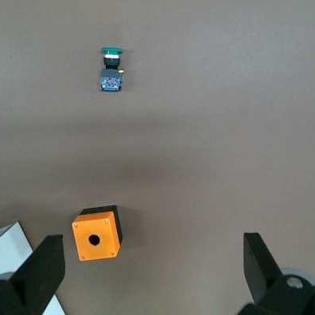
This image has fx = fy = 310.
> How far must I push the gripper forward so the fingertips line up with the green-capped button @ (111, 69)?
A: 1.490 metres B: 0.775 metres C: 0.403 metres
C: 0.403 metres
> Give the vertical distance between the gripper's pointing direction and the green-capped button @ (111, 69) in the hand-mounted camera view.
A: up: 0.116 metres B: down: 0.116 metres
A: up: 0.116 metres
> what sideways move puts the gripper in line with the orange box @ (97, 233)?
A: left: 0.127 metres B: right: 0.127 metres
A: left: 0.127 metres
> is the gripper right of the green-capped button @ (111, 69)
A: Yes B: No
A: Yes
